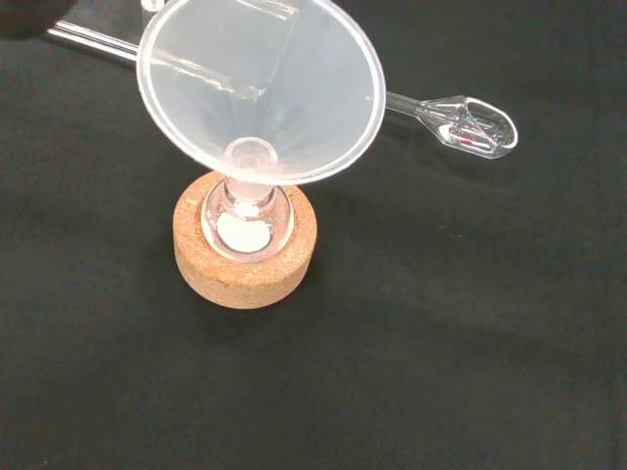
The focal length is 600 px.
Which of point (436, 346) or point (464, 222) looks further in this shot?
point (464, 222)

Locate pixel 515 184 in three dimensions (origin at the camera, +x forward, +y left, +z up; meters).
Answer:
(0.418, -0.139, 0.036)

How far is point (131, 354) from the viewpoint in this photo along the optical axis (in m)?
0.31

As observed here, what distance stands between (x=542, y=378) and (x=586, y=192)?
15.2cm

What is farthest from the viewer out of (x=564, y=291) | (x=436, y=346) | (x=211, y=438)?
(x=564, y=291)

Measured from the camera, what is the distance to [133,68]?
1.337 feet

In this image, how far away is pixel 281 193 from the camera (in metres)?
0.32

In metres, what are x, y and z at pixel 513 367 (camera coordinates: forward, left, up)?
(0.345, -0.113, -0.076)

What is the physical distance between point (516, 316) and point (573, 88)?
0.22 metres

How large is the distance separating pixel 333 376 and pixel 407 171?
0.15 m

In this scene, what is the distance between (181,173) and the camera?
1.218 feet

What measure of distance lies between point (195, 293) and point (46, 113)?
6.08 inches

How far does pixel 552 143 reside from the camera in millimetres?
446

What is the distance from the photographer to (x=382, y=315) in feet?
1.14

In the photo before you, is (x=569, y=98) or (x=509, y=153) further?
(x=569, y=98)

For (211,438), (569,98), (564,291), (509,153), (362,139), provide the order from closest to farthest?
1. (362,139)
2. (211,438)
3. (564,291)
4. (509,153)
5. (569,98)

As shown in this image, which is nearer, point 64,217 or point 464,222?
point 64,217

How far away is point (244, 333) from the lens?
325mm

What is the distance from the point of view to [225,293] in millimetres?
315

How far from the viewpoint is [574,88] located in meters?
0.48

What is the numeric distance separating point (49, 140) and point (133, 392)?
0.17 metres

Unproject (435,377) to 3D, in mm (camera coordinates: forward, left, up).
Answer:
(333, -66, -79)

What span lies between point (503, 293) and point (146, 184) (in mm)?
227
